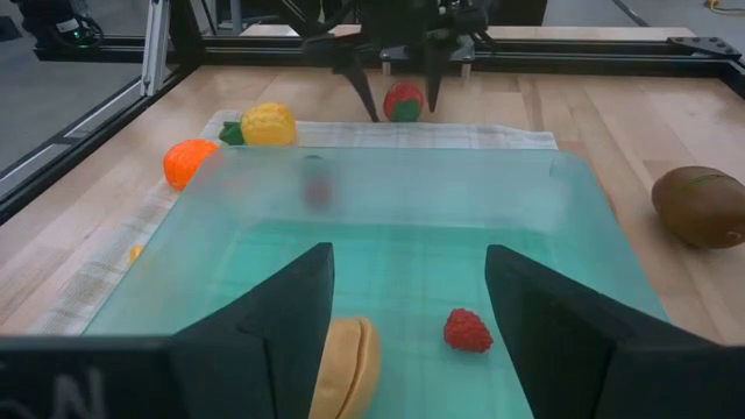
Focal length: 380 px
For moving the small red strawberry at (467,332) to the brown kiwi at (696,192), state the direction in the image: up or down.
Up
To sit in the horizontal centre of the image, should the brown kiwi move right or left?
Left
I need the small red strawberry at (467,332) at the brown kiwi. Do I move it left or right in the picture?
Right
